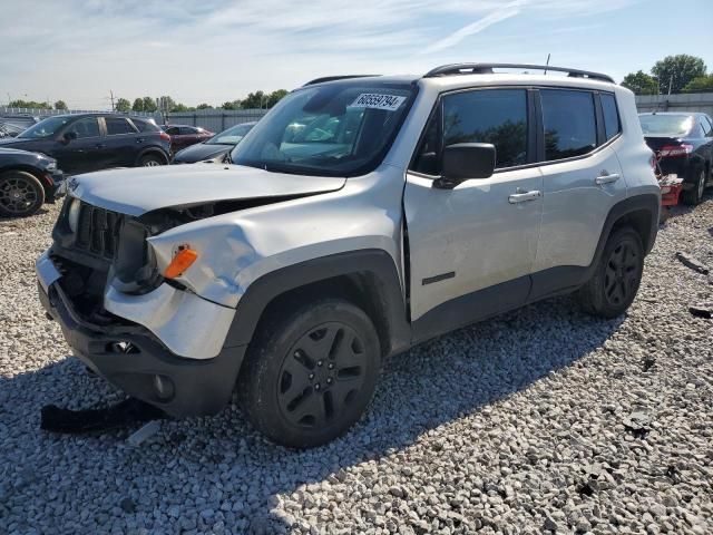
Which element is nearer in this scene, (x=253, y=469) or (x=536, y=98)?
(x=253, y=469)

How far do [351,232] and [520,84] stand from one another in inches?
71.5

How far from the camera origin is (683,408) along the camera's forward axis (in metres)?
3.50

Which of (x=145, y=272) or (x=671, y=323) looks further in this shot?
(x=671, y=323)

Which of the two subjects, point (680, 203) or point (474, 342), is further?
point (680, 203)

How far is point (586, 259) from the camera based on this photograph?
14.0ft

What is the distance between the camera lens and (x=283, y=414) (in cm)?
277

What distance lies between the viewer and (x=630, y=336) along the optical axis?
4562 millimetres

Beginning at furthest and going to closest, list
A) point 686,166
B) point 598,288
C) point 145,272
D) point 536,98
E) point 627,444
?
point 686,166
point 598,288
point 536,98
point 627,444
point 145,272

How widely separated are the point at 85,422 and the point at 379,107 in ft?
7.79

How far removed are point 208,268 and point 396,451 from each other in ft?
4.63

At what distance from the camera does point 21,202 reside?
29.6 feet

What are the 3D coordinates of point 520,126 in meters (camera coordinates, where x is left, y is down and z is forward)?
(-1.08, -0.93, 3.74)

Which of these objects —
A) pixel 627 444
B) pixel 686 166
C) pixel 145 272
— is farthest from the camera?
pixel 686 166

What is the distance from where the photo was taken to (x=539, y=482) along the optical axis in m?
2.78

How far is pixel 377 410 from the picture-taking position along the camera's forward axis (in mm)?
3375

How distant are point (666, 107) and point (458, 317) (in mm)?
30217

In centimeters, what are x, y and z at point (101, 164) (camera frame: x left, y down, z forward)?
(518, -210, 1155)

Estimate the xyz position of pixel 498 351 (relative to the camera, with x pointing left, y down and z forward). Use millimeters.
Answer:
(-1053, 623, 4203)

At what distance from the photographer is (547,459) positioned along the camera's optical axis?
9.70 ft

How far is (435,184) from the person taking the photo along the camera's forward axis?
3145 mm

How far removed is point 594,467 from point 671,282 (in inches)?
152

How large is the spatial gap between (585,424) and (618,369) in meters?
0.89
